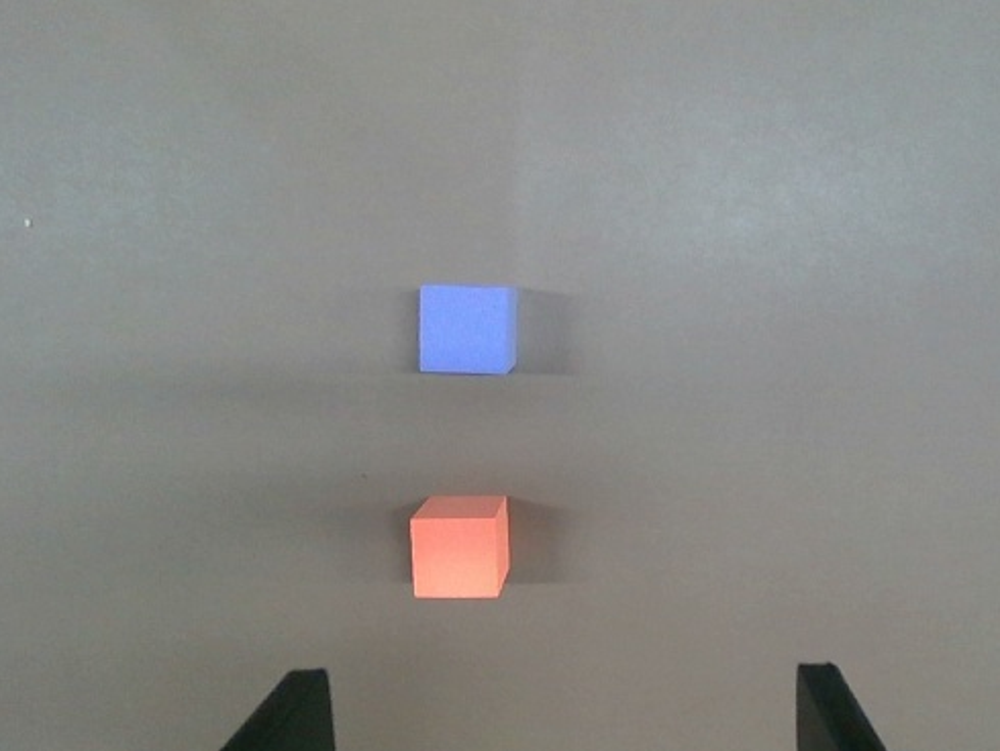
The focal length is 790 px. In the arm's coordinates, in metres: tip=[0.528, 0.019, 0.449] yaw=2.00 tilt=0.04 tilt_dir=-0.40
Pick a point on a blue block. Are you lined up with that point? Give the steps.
Blue block: pixel (470, 323)
Where the gripper would land: (614, 387)
Offset right in the picture ≈ -0.097 m
Offset up in the picture ≈ 0.054 m
Picture right, in the arm's axes = (cos(yaw), sin(yaw)) = (cos(2.00), sin(2.00)) = (-0.416, 0.909)
Picture up, in the arm's axes = (-sin(yaw), cos(yaw)) = (-0.909, -0.416)
Move = offset right × picture right + offset up × picture up = -0.097 × (-0.416, 0.909) + 0.054 × (-0.909, -0.416) = (-0.009, -0.111) m
Target = tip + move = (0.528, 0.019) + (-0.009, -0.111) = (0.519, -0.092) m
Distance to move = √((-0.009)² + (-0.111)²) = 0.111 m
Lined up (within 0.02 m)? 0.111 ≥ 0.02, so no
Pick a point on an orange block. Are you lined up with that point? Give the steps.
Orange block: pixel (460, 531)
Where the gripper would land: (614, 387)
Offset right in the picture ≈ -0.111 m
Offset up in the picture ≈ -0.096 m
Picture right, in the arm's axes = (cos(yaw), sin(yaw)) = (cos(2.00), sin(2.00)) = (-0.416, 0.909)
Picture up, in the arm's axes = (-sin(yaw), cos(yaw)) = (-0.909, -0.416)
Move = offset right × picture right + offset up × picture up = -0.111 × (-0.416, 0.909) + (-0.096) × (-0.909, -0.416) = (0.133, -0.061) m
Target = tip + move = (0.528, 0.019) + (0.133, -0.061) = (0.661, -0.042) m
Distance to move = √(0.133² + (-0.061)²) = 0.146 m
Lined up (within 0.02 m)? 0.146 ≥ 0.02, so no
